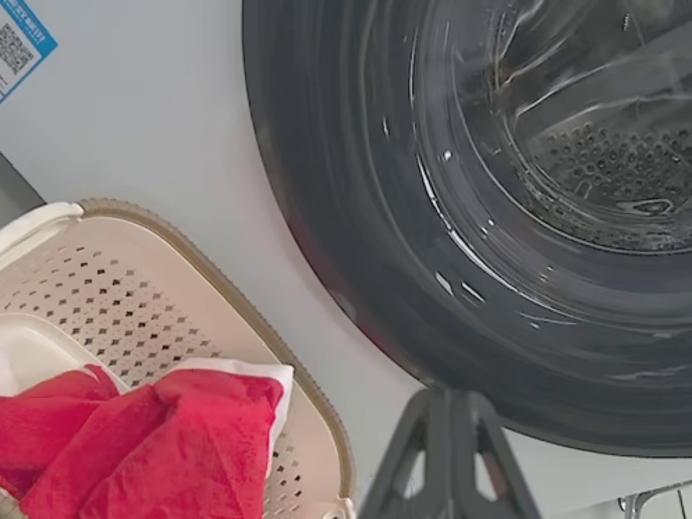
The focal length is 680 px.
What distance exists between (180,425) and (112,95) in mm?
233

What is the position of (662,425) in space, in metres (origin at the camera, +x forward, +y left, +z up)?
(0.428, -0.214, -0.113)

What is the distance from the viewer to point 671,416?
0.42 m

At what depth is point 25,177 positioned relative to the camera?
56.1 centimetres

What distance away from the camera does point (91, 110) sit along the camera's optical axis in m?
0.51

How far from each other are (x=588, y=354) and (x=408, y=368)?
0.416 ft

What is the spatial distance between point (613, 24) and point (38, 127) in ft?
1.30

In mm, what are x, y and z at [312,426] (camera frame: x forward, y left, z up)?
(535, 26, -133)

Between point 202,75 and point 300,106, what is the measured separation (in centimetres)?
8.5

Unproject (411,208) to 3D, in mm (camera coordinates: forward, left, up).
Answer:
(435, -42, 31)

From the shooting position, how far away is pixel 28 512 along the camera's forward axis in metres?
0.42

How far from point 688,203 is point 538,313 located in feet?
0.39

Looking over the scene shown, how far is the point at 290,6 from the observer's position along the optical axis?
397mm

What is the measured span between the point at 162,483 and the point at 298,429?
136mm

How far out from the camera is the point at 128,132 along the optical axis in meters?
0.51

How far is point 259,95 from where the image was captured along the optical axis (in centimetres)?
42.7

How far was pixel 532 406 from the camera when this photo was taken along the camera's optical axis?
45.7 cm

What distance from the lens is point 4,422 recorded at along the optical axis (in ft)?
1.39
